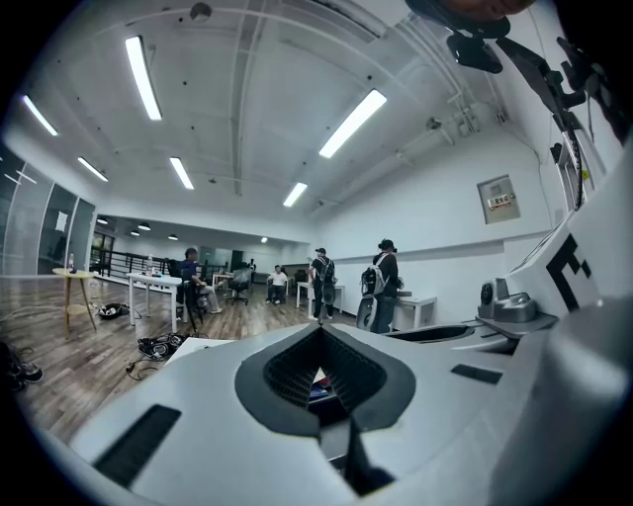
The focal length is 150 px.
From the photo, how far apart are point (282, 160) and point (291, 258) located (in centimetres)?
342.6

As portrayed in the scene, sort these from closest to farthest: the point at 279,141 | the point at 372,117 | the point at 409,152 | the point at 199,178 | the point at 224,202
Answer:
the point at 372,117
the point at 409,152
the point at 279,141
the point at 199,178
the point at 224,202

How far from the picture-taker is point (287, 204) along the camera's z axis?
12.434 feet

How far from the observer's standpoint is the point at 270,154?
263.4 cm

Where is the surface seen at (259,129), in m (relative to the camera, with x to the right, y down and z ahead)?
(-0.993, -2.059, 2.034)

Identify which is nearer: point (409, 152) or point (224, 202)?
point (409, 152)

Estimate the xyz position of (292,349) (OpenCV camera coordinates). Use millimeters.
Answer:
(-14, 54, 72)

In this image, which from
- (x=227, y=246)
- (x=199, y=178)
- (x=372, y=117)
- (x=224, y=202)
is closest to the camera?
(x=372, y=117)

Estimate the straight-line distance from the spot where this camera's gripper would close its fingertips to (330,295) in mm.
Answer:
3239

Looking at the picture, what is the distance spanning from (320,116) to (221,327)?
3684 millimetres

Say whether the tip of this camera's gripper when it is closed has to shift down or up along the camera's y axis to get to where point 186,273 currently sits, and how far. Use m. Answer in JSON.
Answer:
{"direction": "down", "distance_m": 0.283}

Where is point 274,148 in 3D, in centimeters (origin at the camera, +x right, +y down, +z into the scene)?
(-83.9, -197.0, 249.1)

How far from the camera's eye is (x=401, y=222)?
2353 millimetres

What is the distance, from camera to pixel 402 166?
2336 mm

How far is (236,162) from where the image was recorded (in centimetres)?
271.8

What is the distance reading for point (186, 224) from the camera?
3217mm

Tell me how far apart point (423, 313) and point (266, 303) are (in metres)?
3.749

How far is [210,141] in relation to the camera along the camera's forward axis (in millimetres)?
2148

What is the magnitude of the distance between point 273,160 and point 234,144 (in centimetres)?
84.4

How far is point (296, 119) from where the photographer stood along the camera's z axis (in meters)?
1.863

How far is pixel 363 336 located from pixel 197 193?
489.9 cm

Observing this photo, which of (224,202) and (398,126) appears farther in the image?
(224,202)

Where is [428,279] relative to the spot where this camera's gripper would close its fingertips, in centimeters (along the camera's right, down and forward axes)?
(162.7, 36.9, 178.8)

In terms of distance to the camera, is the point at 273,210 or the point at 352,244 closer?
the point at 352,244

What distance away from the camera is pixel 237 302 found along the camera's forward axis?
365.4 cm

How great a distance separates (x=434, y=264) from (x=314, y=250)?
12.047 feet

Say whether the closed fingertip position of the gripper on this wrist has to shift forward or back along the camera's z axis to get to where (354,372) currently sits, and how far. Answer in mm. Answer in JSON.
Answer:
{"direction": "back", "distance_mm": 44}
